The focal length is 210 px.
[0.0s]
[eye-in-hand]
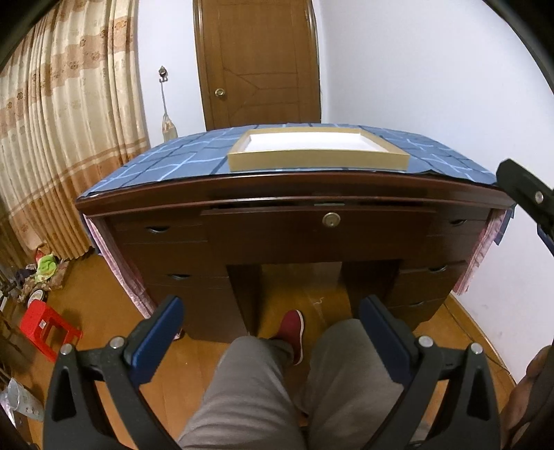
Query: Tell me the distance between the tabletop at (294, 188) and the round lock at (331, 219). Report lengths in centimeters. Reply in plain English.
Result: Around 8.0 cm, point to point.
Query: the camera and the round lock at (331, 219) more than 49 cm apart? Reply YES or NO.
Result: NO.
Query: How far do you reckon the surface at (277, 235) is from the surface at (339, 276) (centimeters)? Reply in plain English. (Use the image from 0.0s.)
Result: ~81.2 cm
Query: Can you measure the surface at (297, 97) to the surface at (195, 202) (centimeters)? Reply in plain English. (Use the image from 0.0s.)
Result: I get 146.0 cm.
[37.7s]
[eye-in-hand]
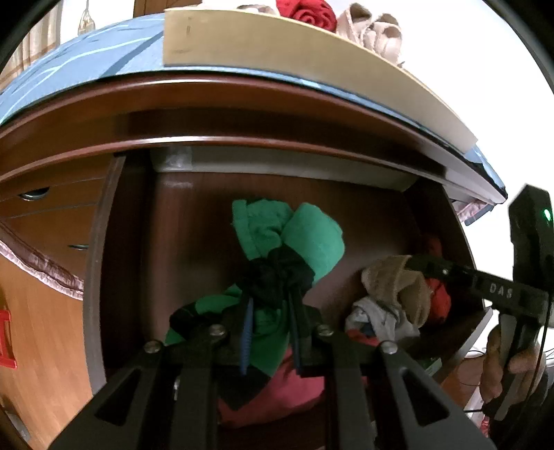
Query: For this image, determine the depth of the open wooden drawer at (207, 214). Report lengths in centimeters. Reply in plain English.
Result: Around 20.9 cm.
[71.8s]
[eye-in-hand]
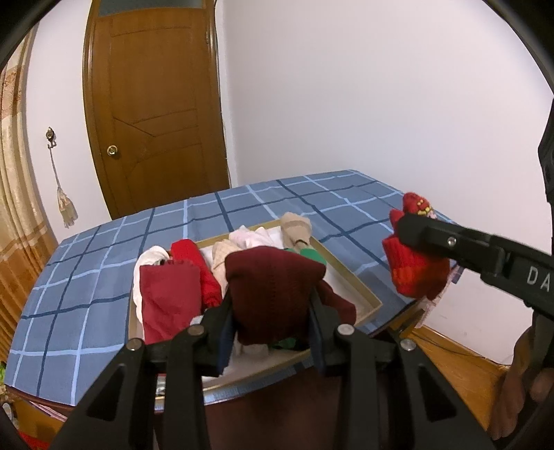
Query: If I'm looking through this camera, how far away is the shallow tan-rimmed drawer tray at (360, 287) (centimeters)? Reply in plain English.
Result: Depth: 26.5 cm.
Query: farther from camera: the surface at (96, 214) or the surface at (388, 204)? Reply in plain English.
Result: My answer is the surface at (96, 214).
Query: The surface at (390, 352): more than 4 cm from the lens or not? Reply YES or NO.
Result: YES.
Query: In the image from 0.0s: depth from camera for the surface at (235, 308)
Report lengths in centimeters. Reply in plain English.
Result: I'd say 63.4 cm.
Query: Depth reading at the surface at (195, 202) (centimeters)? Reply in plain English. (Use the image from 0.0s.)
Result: It's about 36.4 cm away.
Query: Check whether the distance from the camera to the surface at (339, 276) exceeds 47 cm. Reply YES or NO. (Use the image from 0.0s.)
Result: YES.
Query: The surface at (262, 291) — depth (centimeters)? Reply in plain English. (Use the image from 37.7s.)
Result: Maybe 10.7 cm.
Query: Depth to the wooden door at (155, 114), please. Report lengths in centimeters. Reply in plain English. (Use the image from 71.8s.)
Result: I'd estimate 99.2 cm.
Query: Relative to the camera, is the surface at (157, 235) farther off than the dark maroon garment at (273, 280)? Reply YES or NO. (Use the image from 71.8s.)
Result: YES.
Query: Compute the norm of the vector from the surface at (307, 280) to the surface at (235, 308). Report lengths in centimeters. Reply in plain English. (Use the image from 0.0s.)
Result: 53.3 cm
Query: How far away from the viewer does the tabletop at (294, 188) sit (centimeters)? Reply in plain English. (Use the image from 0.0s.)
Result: That's 33.6 cm.
